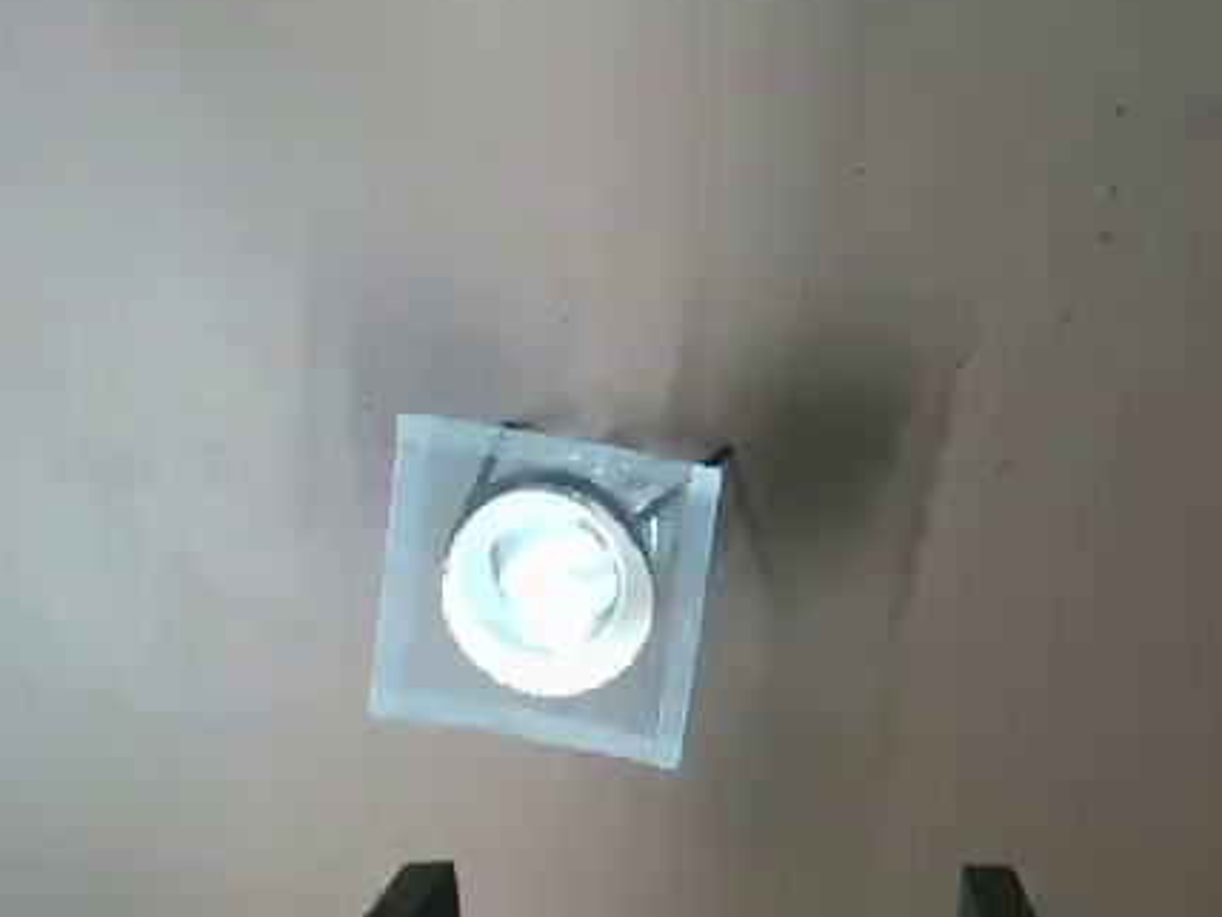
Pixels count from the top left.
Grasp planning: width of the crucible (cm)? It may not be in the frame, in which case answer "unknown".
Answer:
8.6 centimetres
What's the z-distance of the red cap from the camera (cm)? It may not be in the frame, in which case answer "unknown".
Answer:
unknown
